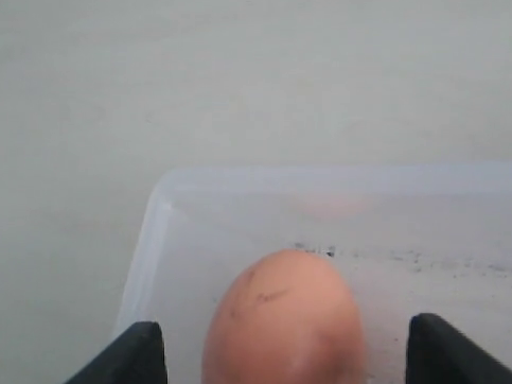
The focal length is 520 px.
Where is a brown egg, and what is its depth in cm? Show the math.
Location: (281, 363)
Edges: (201, 363), (366, 363)
Size in pixels = 366 − 201 = 165 px
Real size ≈ 4.2 cm
Distance from the camera = focal length × real size / size in pixels = 520 × 4.2 / 165 = 13.2 cm
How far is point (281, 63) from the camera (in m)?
0.214
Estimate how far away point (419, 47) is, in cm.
17.9
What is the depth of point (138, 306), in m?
0.138
